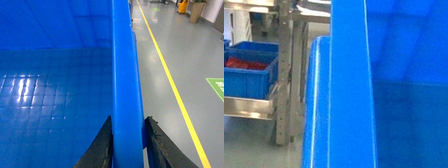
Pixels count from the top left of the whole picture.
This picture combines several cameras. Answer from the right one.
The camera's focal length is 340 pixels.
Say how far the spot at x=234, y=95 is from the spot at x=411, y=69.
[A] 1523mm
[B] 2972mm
A

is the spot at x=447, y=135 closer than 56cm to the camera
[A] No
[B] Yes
B

